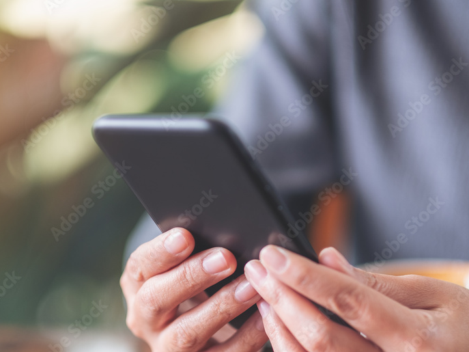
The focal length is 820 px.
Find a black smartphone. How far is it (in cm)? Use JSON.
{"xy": [202, 186], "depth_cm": 36.2}
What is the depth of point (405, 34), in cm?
62.1
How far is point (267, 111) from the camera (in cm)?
64.8
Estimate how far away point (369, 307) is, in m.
0.33
